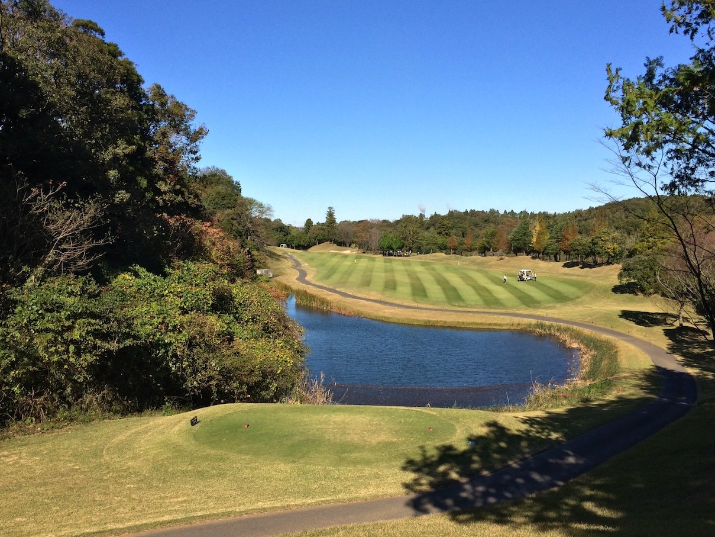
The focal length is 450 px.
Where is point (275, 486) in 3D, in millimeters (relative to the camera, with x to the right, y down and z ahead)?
(-1820, 4871, 10061)

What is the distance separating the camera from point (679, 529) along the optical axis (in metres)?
6.83

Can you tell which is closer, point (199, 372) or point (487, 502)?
point (487, 502)

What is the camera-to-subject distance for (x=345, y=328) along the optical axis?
44.1 m

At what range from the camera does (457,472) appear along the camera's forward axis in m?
11.1

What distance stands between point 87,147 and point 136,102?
1318 cm

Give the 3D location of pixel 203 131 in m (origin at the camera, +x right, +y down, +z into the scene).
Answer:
(-12.81, -11.37, 37.59)

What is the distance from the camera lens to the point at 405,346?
37.0 m

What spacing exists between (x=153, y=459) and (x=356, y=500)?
17.9 feet

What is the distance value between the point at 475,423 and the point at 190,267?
580 inches

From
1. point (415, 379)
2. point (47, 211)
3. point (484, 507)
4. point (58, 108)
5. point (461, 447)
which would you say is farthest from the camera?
point (415, 379)

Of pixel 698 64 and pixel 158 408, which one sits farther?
pixel 158 408

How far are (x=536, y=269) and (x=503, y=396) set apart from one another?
59512 mm

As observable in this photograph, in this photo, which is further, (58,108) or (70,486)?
(58,108)

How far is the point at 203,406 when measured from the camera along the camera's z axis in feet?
64.4

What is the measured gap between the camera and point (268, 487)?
10023 mm

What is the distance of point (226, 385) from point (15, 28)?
18197 millimetres

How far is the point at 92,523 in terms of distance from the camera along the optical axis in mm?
8494

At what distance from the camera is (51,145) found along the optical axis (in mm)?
18547

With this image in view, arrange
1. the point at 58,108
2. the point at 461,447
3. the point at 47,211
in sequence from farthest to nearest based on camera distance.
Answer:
1. the point at 58,108
2. the point at 47,211
3. the point at 461,447

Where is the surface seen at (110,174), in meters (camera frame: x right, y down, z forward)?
(-12.31, -4.68, 22.59)

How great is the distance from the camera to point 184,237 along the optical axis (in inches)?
1229

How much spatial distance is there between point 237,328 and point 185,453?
8448 mm
